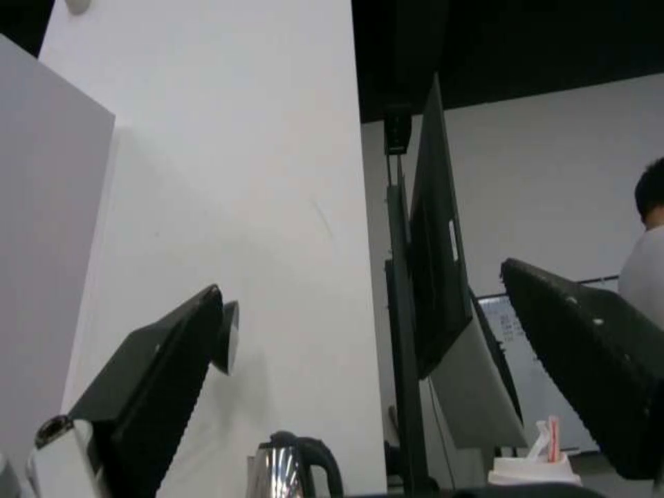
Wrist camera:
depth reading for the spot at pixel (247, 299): 0.86 m.
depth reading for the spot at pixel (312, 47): 1.04 m.
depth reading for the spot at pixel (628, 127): 2.89 m.
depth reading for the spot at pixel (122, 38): 1.17 m.
